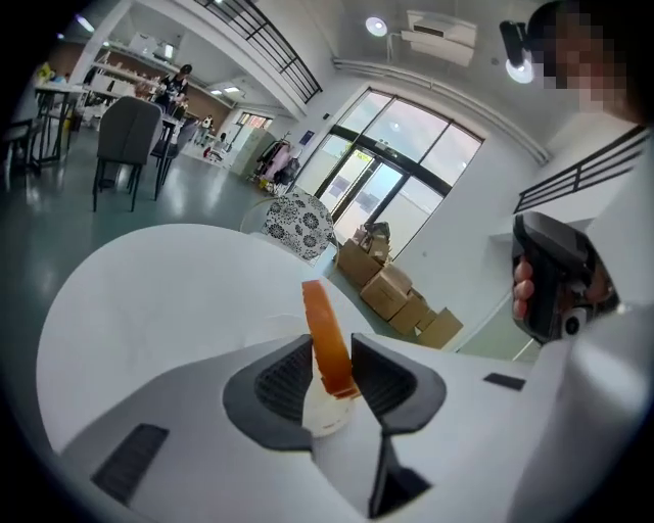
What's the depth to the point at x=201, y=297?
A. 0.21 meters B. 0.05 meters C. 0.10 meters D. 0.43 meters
A
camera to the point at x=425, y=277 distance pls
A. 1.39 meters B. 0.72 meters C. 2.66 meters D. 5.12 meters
C
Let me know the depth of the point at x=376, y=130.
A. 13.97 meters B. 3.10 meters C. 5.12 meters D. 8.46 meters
B
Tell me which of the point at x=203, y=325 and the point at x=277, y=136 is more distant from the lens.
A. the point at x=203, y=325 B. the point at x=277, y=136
B
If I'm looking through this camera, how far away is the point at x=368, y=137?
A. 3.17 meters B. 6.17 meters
A
